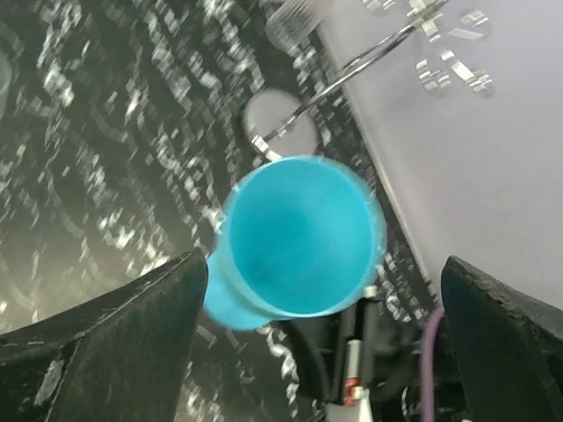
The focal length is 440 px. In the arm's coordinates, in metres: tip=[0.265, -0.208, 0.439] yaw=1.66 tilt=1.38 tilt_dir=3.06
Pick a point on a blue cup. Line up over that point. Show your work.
Blue cup: pixel (298, 254)
Going straight down, the gripper lands at: (47, 357)
Offset right in the picture ≈ 0.067 m
Offset up in the picture ≈ 0.042 m
Picture right, in the arm's axes = (cos(yaw), sin(yaw)) = (cos(1.66), sin(1.66)) = (-0.089, 0.996)
Picture up, in the arm's axes = (-sin(yaw), cos(yaw)) = (-0.996, -0.089)
Move = offset right * picture right + offset up * picture up = 0.067 * (-0.089, 0.996) + 0.042 * (-0.996, -0.089) = (-0.048, 0.063) m
Goal = tip + move = (0.265, -0.208) + (-0.048, 0.063) = (0.217, -0.145) m
Length of the move = sqrt((-0.048)^2 + 0.063^2) = 0.079 m
Already lined up (within 0.02 m)? 0.079 >= 0.02, so no
